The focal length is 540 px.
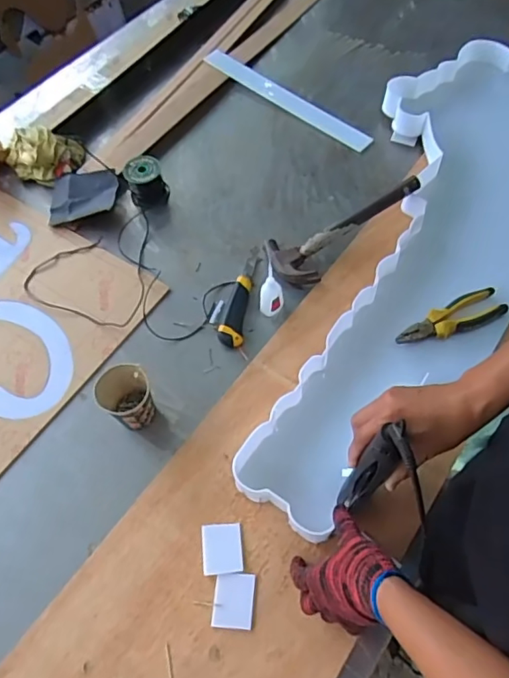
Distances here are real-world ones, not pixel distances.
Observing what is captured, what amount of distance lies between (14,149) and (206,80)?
450 mm

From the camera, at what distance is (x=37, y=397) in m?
0.858

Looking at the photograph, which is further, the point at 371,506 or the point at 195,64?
the point at 195,64

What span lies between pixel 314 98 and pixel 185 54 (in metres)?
0.342

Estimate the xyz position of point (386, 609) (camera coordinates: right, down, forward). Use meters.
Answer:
(0.132, 0.270, 0.535)

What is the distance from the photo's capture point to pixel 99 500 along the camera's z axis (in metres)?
0.774

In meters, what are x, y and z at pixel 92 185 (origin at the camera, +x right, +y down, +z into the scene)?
(-0.311, -0.296, 1.041)

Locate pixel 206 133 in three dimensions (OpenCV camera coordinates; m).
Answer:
(-0.101, -0.441, 1.150)

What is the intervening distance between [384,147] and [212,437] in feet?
2.417

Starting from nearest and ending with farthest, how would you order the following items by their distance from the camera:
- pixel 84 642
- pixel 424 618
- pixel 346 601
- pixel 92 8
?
pixel 424 618 → pixel 346 601 → pixel 84 642 → pixel 92 8

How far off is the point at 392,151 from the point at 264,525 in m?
0.814

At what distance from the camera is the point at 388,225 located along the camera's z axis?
0.994 meters

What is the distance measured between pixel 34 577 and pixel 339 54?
1.272m

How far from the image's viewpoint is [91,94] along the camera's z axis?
1.154 m

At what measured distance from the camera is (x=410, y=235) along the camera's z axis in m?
0.936

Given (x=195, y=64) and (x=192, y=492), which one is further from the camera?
(x=195, y=64)

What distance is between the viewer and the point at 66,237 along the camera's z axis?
101.7 centimetres

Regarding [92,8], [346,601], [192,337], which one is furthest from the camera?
[92,8]

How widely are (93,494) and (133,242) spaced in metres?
0.457

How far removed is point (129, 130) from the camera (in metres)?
1.098

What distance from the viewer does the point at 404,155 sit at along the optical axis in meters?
1.123

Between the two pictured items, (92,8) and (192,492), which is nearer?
(192,492)

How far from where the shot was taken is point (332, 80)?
126.2 cm
